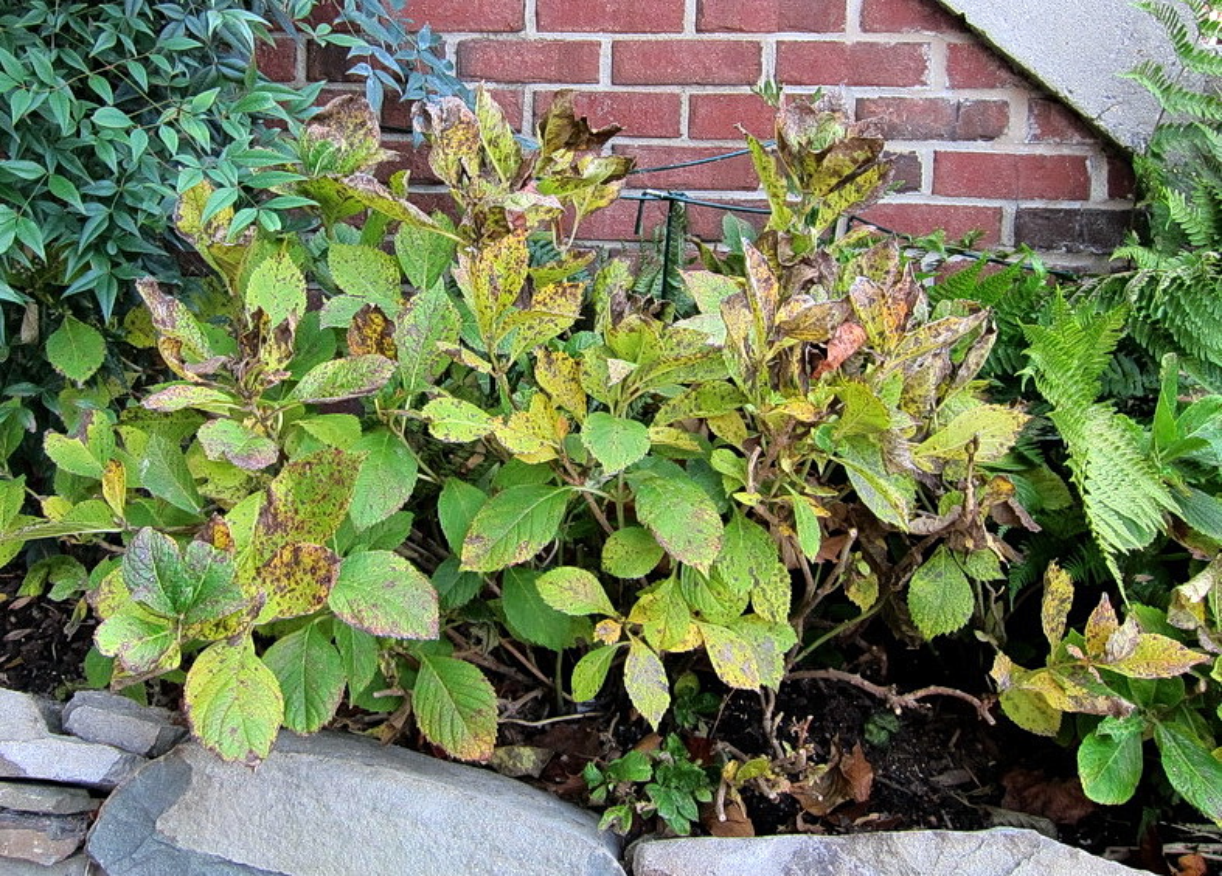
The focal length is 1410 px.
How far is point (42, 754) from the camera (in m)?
1.321
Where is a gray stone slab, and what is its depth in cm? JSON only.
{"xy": [121, 723], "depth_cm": 136.8}
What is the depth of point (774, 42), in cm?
188.4
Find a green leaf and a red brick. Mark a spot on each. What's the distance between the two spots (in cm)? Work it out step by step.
Green leaf: pixel (233, 702), depth ≈ 114.1 cm
Red brick: pixel (1011, 176), depth ≈ 190.4 cm
Offset across the image ≈ 101.6 cm
Depth offset = 190.4 − 114.1 = 76.3 cm
Straight-line distance = √(offset across the image² + depth offset²) = √(101.6² + 76.3²) = 127.1 cm
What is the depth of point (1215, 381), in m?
1.605
